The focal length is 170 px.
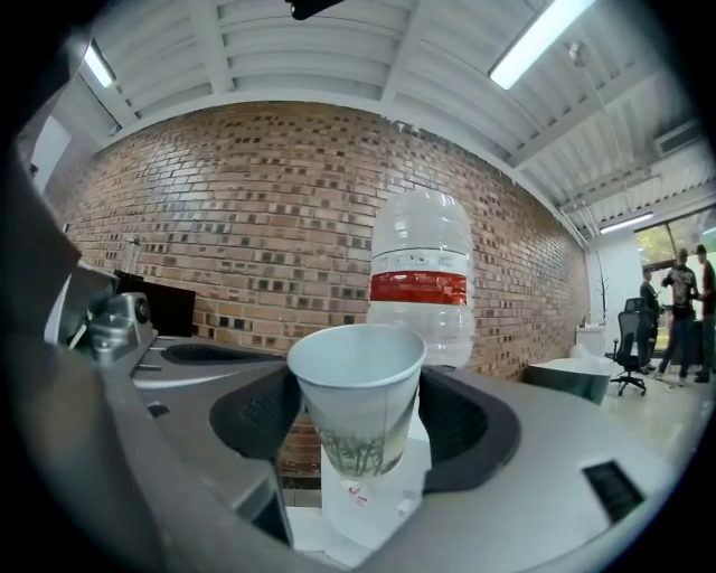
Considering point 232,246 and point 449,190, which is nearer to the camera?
point 232,246

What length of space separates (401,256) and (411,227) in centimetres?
6.0

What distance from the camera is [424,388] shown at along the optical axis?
0.073 m

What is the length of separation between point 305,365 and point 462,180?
4.710ft

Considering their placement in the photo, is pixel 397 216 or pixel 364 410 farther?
pixel 397 216

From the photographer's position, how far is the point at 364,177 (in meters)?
0.822

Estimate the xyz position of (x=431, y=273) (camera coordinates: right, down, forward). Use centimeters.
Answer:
(12.2, -1.5, 27.2)

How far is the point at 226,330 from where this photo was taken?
596 mm

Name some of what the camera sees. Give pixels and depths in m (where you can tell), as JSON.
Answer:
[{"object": "cup", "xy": [361, 397], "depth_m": 0.056}, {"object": "white water dispenser", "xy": [387, 494]}]

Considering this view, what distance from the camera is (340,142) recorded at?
32.52 inches

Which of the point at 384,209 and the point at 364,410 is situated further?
the point at 384,209

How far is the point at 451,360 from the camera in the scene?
0.825ft

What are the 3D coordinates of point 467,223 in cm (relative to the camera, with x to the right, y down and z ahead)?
(22.5, -12.4, 30.6)

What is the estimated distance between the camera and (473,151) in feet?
3.628

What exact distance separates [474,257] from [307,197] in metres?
1.014

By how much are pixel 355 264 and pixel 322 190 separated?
40.6cm

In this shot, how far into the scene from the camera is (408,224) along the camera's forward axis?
30.4 cm

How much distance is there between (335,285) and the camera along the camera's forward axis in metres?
0.720
